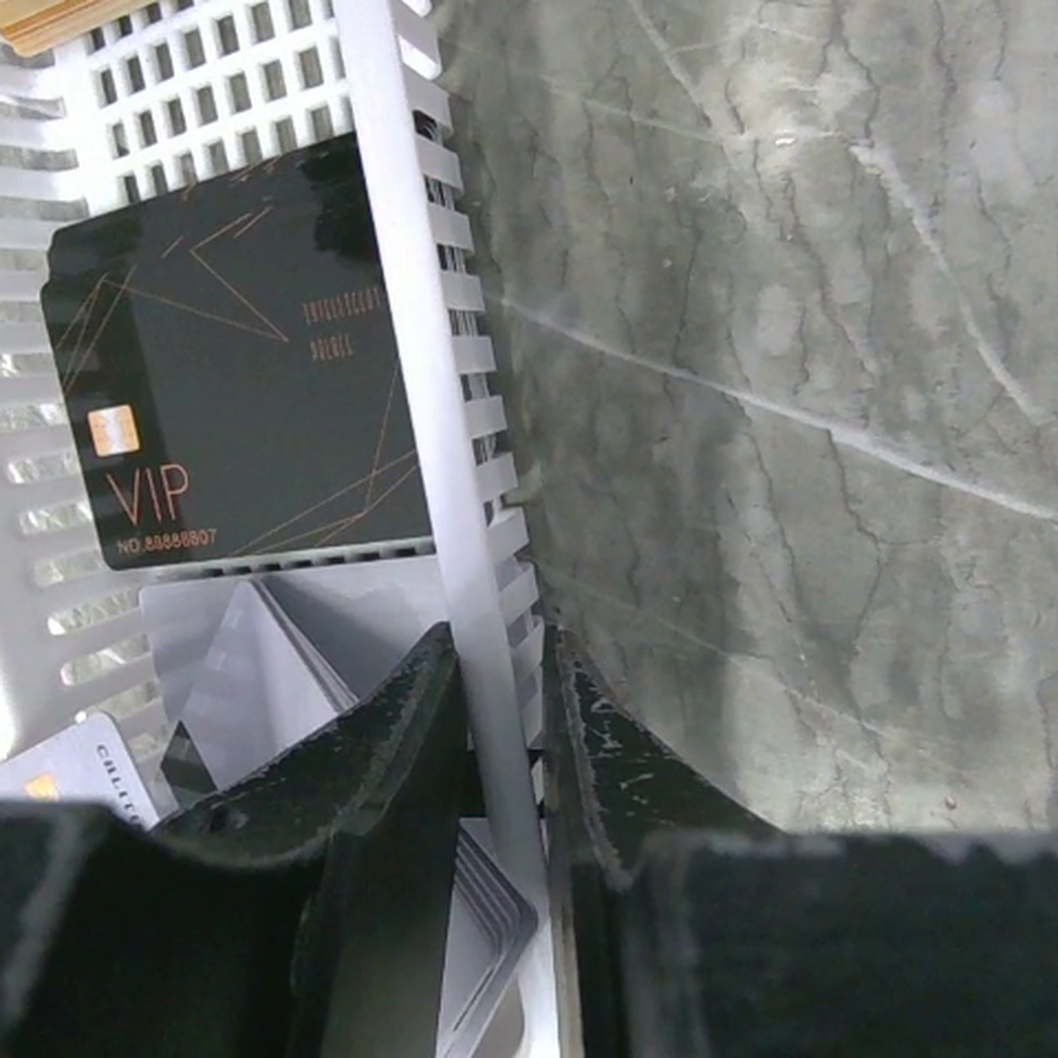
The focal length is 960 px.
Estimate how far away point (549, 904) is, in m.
0.13
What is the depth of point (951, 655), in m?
0.14
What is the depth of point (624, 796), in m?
0.08
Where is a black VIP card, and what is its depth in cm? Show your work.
Position in the image: (232, 355)
Edges: (191, 187), (263, 553)
Size in the image = sqrt((263 - 191)^2 + (553 - 187)^2) = 373 px
True size ≈ 6.5 cm
Depth = focal length * true size / size in the image = 960 * 6.5 / 373 = 16.7 cm
